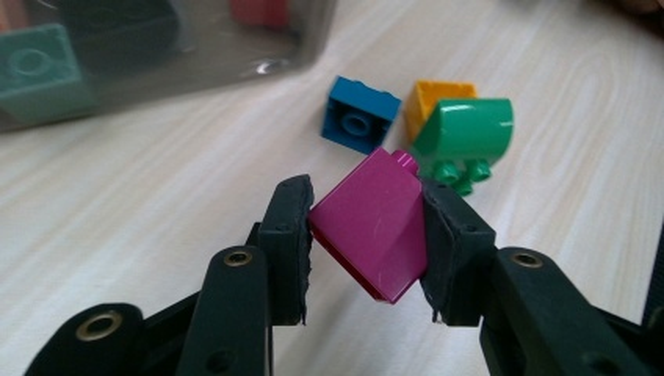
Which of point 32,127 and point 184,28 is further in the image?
point 184,28

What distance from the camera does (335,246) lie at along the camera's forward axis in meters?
0.093

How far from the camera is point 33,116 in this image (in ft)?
0.499

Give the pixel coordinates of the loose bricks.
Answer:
(418,124)

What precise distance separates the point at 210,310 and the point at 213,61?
166 millimetres

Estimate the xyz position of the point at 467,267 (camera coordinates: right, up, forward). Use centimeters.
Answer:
(3.0, -1.8, 7.5)

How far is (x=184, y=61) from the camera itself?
186mm

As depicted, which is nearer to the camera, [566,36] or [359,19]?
[359,19]

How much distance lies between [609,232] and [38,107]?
11.04 inches

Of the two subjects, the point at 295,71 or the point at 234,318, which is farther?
the point at 295,71

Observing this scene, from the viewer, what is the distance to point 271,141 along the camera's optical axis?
172 millimetres

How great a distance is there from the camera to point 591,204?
0.180 m

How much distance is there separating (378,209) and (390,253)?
13 mm

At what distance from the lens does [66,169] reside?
15.2 centimetres

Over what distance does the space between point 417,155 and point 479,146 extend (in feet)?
0.107

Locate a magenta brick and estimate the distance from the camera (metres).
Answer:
[370, 223], 0.096 metres

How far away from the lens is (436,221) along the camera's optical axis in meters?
0.087

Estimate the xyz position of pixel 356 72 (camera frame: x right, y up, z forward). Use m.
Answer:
(0.015, 0.068, 0.201)

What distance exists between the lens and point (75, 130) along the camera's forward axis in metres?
0.162
